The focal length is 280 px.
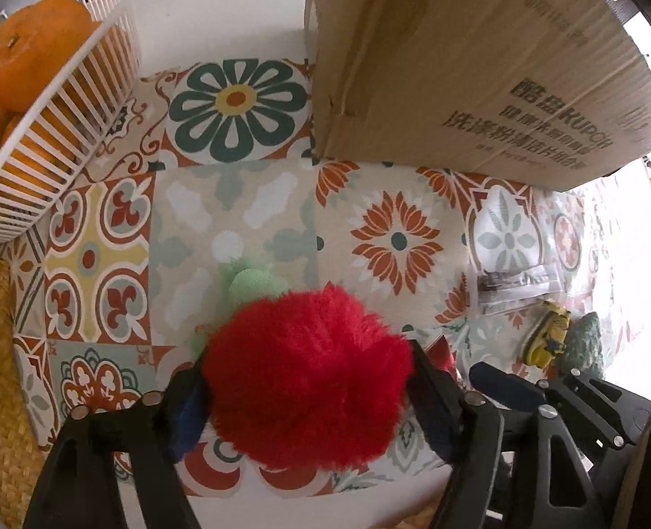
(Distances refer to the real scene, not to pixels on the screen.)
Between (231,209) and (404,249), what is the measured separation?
0.097m

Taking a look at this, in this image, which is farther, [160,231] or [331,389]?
[160,231]

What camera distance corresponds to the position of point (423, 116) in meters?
0.104

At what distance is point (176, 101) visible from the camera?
0.471 feet

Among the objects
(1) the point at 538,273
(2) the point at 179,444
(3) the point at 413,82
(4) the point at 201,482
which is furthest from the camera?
(1) the point at 538,273

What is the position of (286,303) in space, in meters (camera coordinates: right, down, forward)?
(-0.013, 0.013, 0.093)

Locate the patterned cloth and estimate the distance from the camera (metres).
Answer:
(235,217), 0.140 metres

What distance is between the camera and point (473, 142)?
122mm

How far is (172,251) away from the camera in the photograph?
0.432 ft

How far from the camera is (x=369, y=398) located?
81mm

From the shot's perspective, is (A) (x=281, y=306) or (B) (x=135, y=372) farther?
(B) (x=135, y=372)

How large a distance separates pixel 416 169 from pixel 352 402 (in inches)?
5.52

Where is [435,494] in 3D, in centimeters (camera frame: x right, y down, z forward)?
(8.1, 16.1, 13.4)

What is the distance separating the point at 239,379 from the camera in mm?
83

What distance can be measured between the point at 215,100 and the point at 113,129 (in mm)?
77

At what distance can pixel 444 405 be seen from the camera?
0.241 ft

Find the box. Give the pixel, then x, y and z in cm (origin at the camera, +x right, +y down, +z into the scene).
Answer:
[474, 68], at (5.3, -6.9, 6.9)

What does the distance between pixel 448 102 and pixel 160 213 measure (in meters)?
0.152

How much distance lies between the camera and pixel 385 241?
0.495 ft
